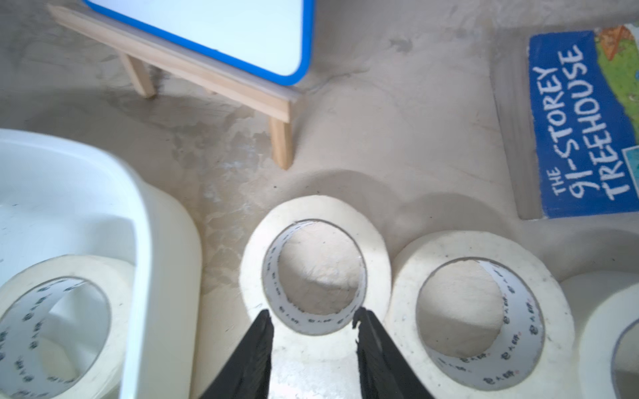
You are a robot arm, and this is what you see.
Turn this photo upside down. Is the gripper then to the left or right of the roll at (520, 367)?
Right.

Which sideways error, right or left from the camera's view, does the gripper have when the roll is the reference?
Left.

